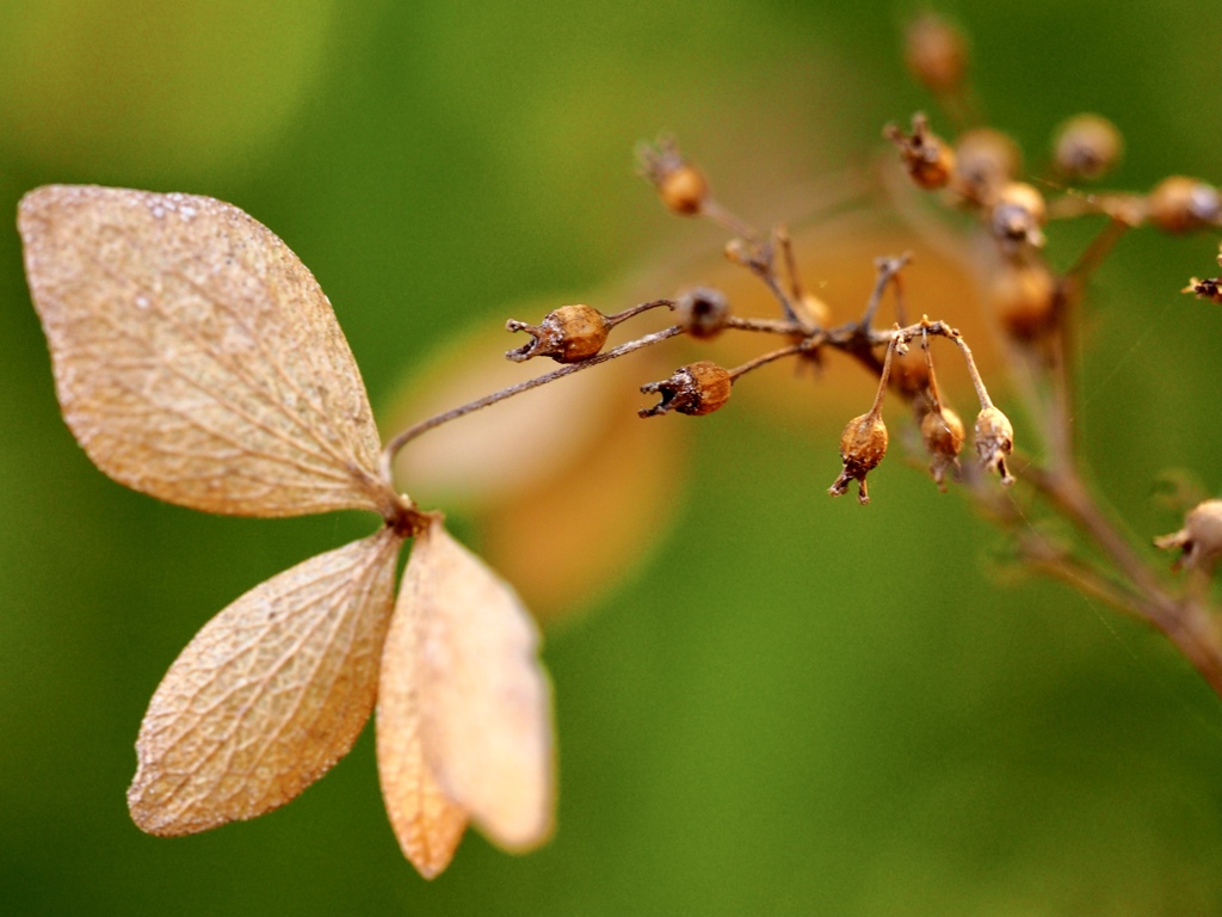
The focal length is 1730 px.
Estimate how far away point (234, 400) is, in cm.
6.5
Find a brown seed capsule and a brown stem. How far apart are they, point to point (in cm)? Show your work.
Brown seed capsule: at (562, 336), depth ≈ 6.9 cm
Brown stem: at (513, 392), depth ≈ 6.5 cm
Offset in the image plane ≈ 0.3 cm
Depth offset = 6.9 − 6.5 = 0.4 cm
Distance = √(offset in the image plane² + depth offset²) = √(0.3² + 0.4²) = 0.5 cm
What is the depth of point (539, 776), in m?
0.057
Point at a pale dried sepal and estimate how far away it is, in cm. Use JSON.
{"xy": [197, 355], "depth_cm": 6.5}
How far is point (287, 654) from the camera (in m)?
0.067
